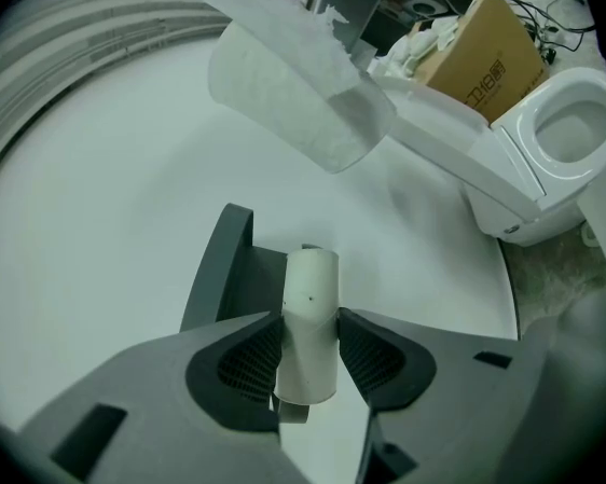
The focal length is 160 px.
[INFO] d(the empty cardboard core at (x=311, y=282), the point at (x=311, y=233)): 5.4 inches
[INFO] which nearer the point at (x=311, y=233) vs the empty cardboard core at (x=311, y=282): the empty cardboard core at (x=311, y=282)
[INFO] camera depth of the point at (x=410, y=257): 10.0 inches
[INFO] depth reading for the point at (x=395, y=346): 2.0 inches
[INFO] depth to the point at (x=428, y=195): 12.0 inches
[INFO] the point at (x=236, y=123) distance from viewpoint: 11.5 inches
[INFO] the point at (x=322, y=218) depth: 9.7 inches
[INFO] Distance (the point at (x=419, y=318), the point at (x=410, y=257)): 4.1 inches
